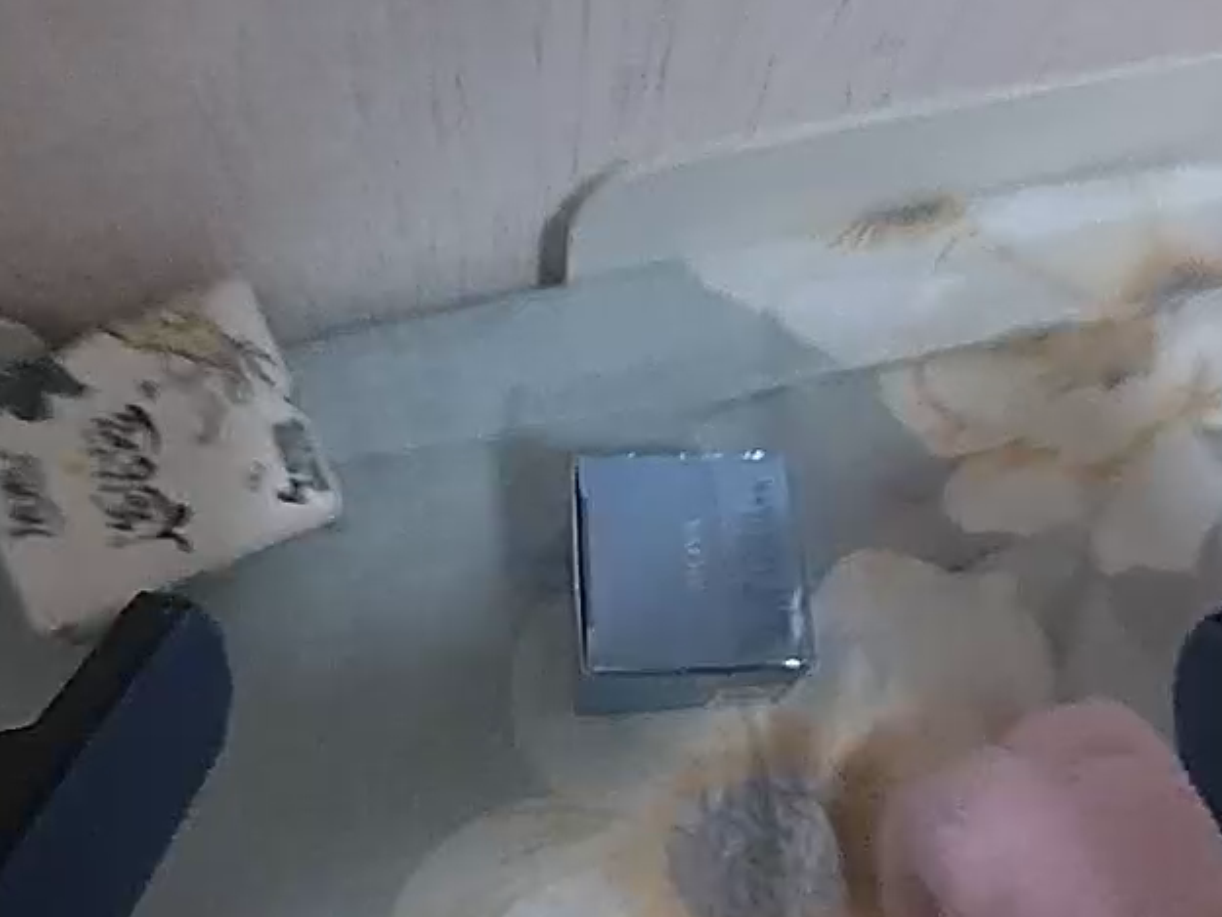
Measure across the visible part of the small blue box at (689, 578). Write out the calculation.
Actual size ≈ 3.9 cm
Opposite edges: (572, 584), (805, 574)
Size in the image = √((805 - 572)² + (584 - 574)²) = 233 px
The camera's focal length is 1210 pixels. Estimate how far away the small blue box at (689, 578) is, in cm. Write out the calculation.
Depth = focal length · actual size / size in the image = 1210 · 3.9 / 233 = 20.3 cm
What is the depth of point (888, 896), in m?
0.189
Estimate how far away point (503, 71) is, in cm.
18.1
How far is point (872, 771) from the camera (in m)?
0.207
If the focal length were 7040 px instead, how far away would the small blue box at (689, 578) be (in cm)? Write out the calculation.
Depth = focal length · actual size / size in the image = 7040 · 3.9 / 233 = 117.8 cm
